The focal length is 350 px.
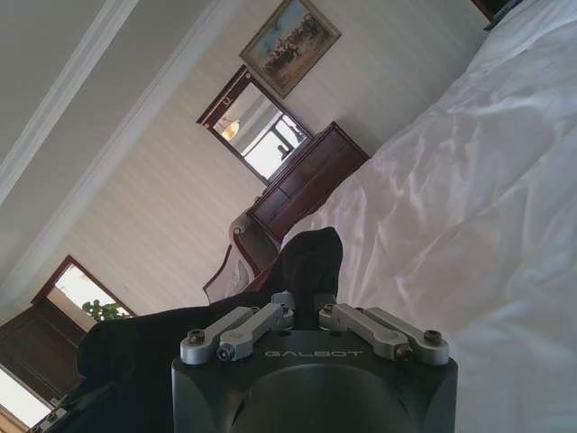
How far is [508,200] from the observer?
47.1 cm

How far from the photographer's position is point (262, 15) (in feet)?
10.89

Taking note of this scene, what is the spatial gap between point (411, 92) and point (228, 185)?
2.03 m

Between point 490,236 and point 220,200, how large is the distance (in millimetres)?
3514

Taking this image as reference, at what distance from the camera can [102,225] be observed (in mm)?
4050

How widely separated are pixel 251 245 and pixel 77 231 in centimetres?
226.5

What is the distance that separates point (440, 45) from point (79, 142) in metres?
3.46

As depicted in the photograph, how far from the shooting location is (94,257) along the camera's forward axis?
4160 mm

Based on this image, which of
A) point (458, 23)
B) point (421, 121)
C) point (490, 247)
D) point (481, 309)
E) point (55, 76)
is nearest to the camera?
point (481, 309)

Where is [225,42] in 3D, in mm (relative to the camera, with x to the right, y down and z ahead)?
(-570, -1723, 3420)

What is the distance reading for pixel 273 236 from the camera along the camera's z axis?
334.2 centimetres

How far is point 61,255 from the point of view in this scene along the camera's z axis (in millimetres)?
4208

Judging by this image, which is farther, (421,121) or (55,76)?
(55,76)

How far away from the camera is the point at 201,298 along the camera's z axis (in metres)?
4.11

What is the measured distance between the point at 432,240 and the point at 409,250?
0.04 m

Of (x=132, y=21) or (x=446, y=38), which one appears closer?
(x=132, y=21)

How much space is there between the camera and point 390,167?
3.825 ft

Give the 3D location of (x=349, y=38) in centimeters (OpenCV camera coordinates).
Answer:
(60.7, -169.3, 327.4)

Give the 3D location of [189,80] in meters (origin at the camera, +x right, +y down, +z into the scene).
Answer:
(-0.954, -1.403, 3.548)

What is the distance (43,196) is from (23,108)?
1.17 m

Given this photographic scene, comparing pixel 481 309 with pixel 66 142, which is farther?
pixel 66 142

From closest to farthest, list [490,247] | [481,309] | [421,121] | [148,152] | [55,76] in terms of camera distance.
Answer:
[481,309] → [490,247] → [421,121] → [55,76] → [148,152]

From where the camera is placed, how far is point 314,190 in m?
3.18
